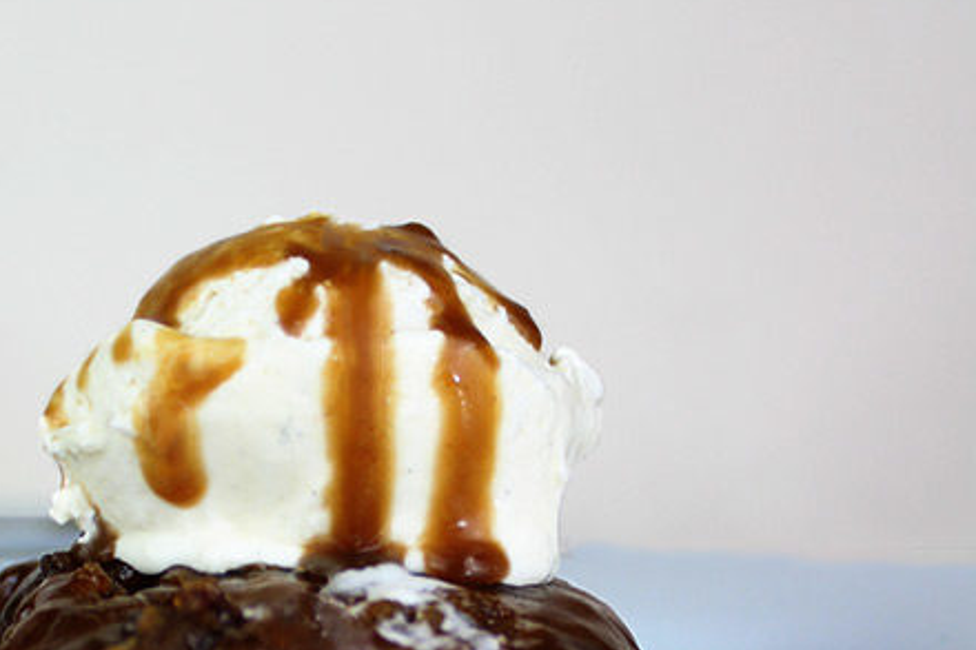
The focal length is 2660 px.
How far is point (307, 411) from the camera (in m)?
0.301
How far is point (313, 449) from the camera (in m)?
0.301
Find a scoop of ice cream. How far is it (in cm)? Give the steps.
Pixel: (327, 411)
Edges: (47, 411), (597, 415)
Apparent size = sqrt((597 - 47)^2 + (415 - 411)^2) = 550 px
Physical size ≈ 6.3 cm
Depth = focal length * physical size / apparent size = 2660 * 6.3 / 550 = 30.5 cm
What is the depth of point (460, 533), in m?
0.305
